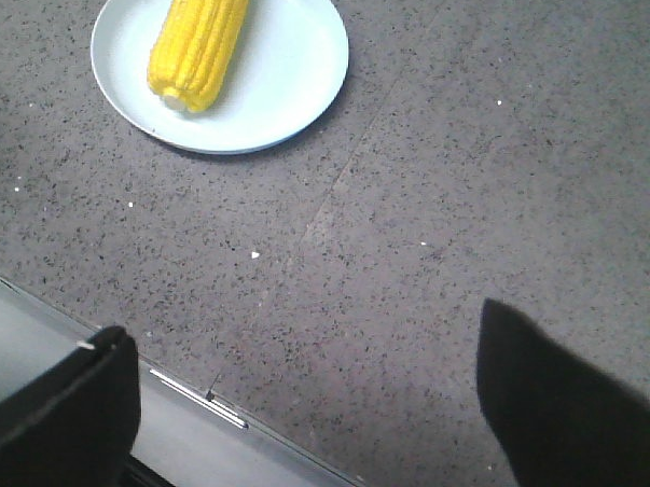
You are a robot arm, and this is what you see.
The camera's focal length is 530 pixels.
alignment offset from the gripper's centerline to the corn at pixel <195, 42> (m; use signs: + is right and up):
[-0.074, 0.055]
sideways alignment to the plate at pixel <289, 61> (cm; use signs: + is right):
-1.5
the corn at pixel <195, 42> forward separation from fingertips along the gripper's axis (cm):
26.7
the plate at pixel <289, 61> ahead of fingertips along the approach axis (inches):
12.8
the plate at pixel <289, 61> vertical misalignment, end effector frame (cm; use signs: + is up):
3.9
